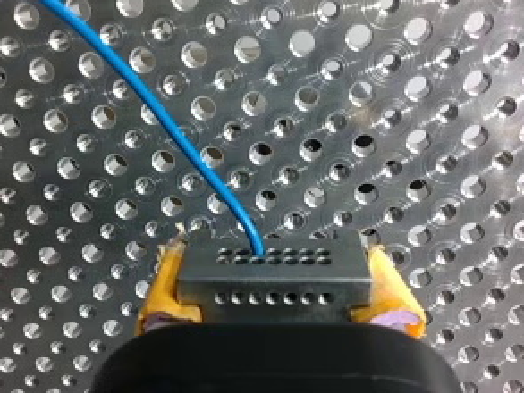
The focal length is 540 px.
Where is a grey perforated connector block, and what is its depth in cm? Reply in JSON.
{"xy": [297, 284], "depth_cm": 11.4}
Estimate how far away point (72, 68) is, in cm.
20.6
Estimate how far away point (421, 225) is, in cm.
21.8
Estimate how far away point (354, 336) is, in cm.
8.0
